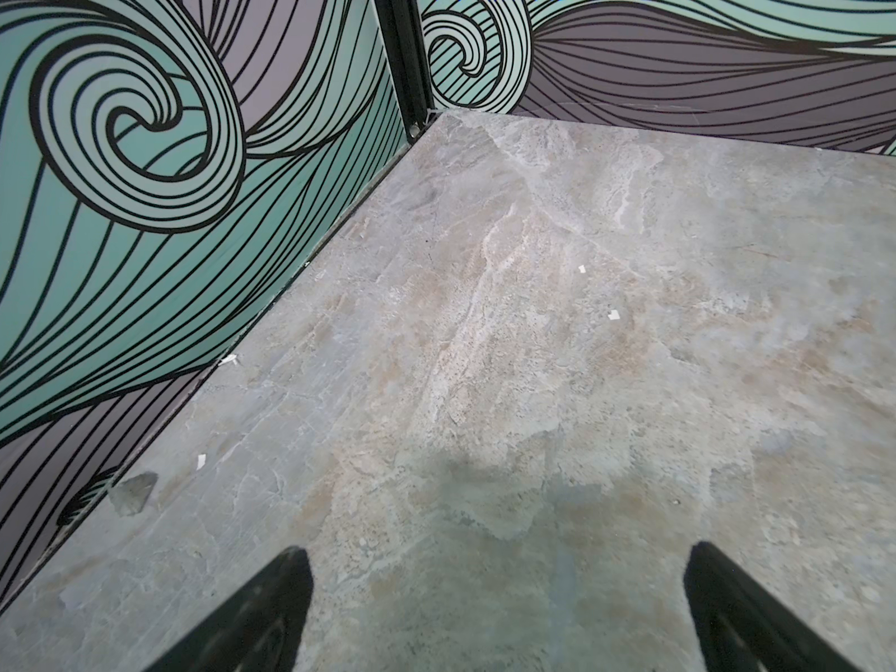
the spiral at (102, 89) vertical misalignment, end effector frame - Up 11.0cm.
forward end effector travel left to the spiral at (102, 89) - 16.5cm.
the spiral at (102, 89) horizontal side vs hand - Left.
